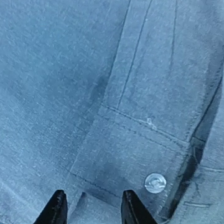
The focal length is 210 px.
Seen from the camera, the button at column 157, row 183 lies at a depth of 11.4 cm.
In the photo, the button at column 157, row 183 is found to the right of the gripper.
